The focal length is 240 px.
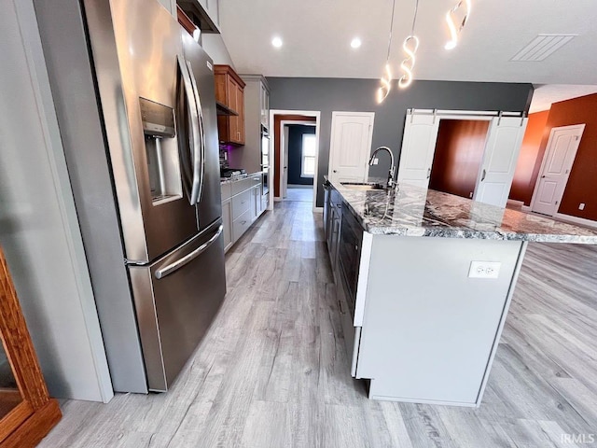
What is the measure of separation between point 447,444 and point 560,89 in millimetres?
7388

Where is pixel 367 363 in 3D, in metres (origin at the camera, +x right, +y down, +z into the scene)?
(0.34, 0.68, 1.17)

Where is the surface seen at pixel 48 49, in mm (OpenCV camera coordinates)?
(-852, -592, 815)

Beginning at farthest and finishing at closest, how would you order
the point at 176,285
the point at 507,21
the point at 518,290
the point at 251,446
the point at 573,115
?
the point at 573,115 > the point at 507,21 > the point at 518,290 > the point at 176,285 > the point at 251,446

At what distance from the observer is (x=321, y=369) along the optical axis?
139 centimetres

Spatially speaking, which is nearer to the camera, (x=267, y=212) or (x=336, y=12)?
(x=336, y=12)

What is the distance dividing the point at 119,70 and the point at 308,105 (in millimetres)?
4836

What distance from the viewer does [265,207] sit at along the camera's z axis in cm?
504

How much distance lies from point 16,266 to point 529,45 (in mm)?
6418

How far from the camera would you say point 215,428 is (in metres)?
1.07

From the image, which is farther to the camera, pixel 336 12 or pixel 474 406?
pixel 336 12

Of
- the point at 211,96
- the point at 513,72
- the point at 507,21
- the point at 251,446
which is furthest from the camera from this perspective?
the point at 513,72

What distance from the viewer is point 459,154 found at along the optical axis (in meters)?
6.69

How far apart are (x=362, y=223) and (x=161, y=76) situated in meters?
1.05

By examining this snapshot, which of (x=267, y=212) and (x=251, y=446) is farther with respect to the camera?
(x=267, y=212)

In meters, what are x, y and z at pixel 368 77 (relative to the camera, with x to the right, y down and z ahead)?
(1.44, -2.98, 4.89)

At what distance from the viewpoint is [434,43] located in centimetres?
397

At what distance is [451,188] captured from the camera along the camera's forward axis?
7223 mm

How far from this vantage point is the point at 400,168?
17.3 ft

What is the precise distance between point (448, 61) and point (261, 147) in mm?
3738

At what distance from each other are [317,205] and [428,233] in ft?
15.6

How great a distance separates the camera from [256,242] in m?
3.46

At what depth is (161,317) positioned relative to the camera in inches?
43.7
